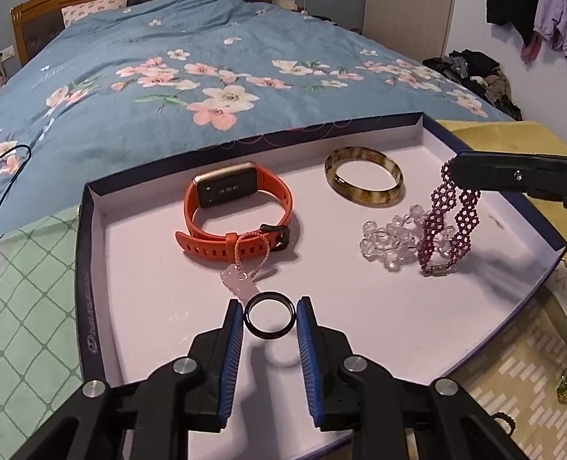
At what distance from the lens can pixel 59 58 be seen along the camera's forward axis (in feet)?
2.920

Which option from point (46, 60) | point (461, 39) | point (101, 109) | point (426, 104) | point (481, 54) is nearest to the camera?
point (101, 109)

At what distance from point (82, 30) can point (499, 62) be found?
7.661 feet

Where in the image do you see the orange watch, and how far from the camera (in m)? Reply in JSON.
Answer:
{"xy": [238, 213], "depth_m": 0.196}

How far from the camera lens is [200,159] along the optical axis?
7.87 inches

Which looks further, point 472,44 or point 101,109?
point 472,44

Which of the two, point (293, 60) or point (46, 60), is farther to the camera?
point (46, 60)

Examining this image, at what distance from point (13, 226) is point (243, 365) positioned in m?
0.345

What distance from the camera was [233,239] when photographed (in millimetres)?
158

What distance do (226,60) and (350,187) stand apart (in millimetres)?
668

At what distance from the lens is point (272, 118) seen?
42.9 centimetres

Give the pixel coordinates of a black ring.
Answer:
[268, 315]

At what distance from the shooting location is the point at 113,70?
0.540 meters

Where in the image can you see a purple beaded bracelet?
(447, 223)

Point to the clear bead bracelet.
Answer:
(388,238)

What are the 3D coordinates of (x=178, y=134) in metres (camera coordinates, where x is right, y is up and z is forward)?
(-0.138, 0.127, 0.373)

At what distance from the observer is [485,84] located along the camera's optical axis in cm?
118.6

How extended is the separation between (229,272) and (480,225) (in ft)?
0.628

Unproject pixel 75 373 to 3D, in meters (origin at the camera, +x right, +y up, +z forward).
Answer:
(-0.107, -0.075, 0.117)

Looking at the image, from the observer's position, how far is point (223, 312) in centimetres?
15.0

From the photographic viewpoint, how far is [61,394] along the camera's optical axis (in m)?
0.107

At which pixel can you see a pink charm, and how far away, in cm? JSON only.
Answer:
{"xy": [238, 278], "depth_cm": 15.9}

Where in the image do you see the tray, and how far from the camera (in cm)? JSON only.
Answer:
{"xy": [88, 258], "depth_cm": 14.2}
